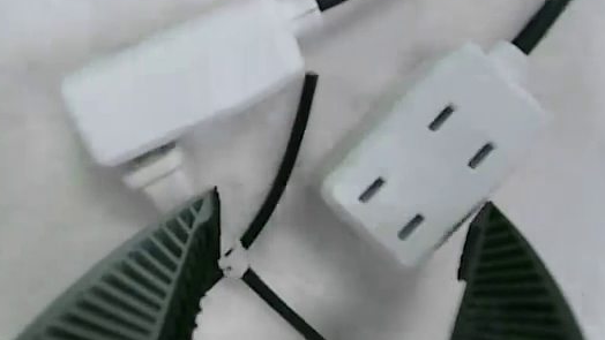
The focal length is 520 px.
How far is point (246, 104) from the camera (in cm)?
10.7
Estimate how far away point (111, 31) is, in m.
0.131
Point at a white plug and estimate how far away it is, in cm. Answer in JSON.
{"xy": [419, 164], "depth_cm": 11.9}
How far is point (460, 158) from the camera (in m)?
0.118
